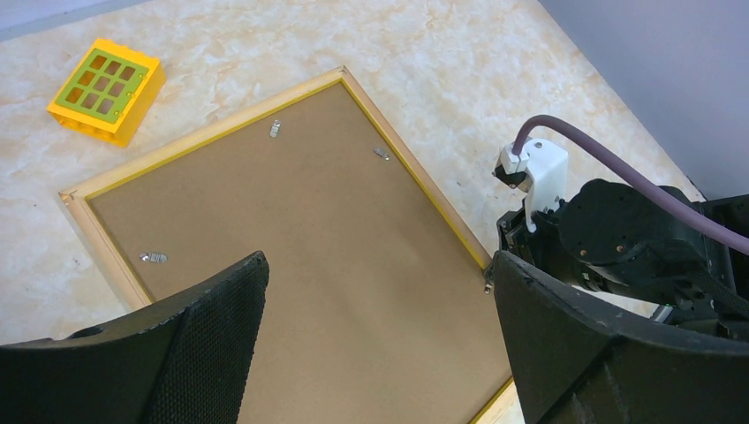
Prompt: how far ahead along the gripper direction is the board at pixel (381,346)
a. 2.0 cm
b. 4.6 cm
c. 3.1 cm
d. 7.0 cm
Response: d

